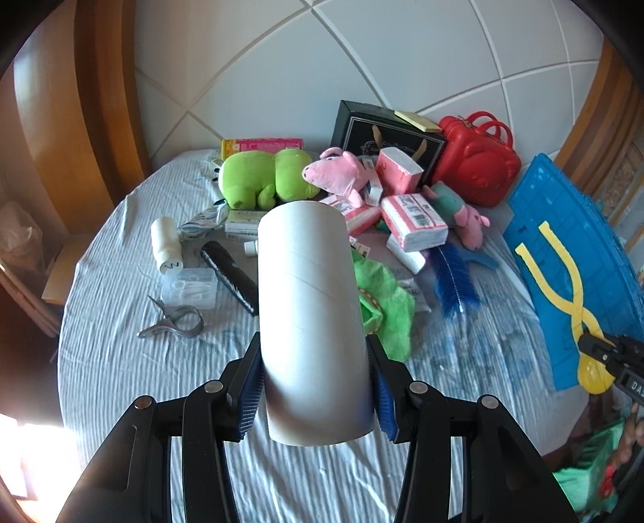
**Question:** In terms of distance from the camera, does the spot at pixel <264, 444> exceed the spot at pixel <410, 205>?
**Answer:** No

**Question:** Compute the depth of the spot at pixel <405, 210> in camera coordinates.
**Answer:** The depth is 41.4 cm.

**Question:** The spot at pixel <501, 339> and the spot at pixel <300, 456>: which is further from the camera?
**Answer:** My answer is the spot at pixel <501, 339>.

